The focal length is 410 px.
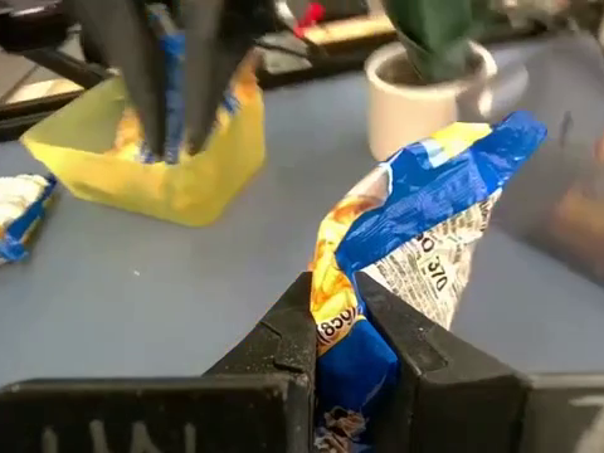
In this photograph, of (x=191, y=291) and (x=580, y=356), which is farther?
(x=191, y=291)

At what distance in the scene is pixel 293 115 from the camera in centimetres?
45.5

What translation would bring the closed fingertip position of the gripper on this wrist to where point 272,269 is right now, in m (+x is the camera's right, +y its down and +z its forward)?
(-0.032, 0.011, 0.183)

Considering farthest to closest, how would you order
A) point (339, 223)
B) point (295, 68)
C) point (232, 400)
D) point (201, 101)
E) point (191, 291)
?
point (295, 68), point (191, 291), point (201, 101), point (339, 223), point (232, 400)

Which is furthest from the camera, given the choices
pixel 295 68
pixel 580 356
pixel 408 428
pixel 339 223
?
pixel 295 68

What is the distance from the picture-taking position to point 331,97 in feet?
1.549

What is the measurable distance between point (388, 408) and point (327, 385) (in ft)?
0.039

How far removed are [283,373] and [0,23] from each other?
0.677 ft

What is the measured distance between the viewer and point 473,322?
23.7cm

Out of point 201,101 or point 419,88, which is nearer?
point 201,101

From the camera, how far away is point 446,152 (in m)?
0.115

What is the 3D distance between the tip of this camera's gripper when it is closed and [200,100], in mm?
83

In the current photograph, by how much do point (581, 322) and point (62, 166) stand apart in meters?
0.392

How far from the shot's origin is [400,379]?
0.215 feet

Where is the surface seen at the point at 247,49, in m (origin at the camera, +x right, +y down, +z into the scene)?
(-0.023, -0.075, 0.176)

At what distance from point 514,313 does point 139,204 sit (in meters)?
0.285

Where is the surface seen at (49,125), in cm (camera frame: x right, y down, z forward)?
(-22.3, -8.9, 36.4)

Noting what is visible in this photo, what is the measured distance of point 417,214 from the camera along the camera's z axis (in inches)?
4.20

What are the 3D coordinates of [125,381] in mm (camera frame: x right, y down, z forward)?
(-16, 14, 38)

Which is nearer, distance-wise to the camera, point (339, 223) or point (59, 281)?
point (339, 223)

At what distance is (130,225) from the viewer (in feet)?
1.153

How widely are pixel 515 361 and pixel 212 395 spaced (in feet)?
0.737

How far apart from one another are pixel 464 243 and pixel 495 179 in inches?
0.75

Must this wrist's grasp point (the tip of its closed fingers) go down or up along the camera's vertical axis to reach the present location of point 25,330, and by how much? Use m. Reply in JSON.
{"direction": "down", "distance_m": 0.053}

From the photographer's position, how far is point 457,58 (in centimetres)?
30.0

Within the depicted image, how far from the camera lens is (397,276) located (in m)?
0.103

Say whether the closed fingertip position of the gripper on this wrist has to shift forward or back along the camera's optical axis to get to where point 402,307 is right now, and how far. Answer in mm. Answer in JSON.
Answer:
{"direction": "back", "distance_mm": 26}
